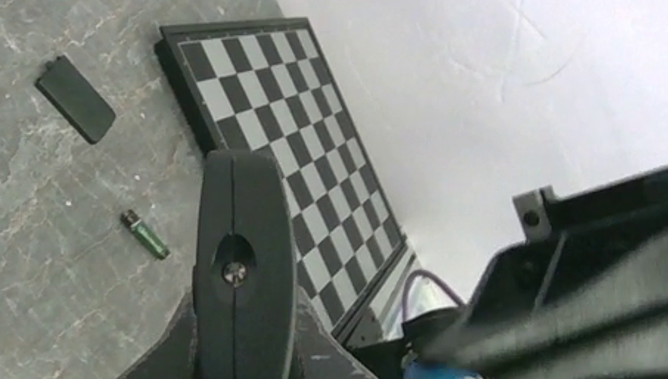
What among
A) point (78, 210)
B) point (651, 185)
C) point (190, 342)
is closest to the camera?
point (190, 342)

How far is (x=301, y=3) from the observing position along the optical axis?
2.654 feet

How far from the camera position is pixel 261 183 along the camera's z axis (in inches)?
3.44

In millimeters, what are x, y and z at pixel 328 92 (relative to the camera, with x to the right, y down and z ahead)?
(-10, -115, 770)

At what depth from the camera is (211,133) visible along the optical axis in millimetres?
521

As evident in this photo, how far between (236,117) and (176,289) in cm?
18.2

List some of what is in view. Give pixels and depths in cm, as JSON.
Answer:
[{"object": "remote", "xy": [241, 232], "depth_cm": 8.5}, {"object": "small black plate", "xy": [77, 99], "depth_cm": 42.0}, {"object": "dark green battery", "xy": [145, 235], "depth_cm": 43.0}]

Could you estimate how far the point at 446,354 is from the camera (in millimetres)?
180

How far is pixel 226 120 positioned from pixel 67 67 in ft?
0.514

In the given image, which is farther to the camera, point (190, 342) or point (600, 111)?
point (600, 111)

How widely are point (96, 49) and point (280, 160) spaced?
0.679ft

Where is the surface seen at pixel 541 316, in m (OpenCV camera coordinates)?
(0.057, 0.036, 0.185)

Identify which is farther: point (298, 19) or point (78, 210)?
point (298, 19)

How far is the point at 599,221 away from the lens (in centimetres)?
23.0

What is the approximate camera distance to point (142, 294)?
0.417 m

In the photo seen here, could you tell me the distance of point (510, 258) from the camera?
0.234 m

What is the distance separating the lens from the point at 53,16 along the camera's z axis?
43.5 centimetres

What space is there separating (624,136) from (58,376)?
0.658 meters
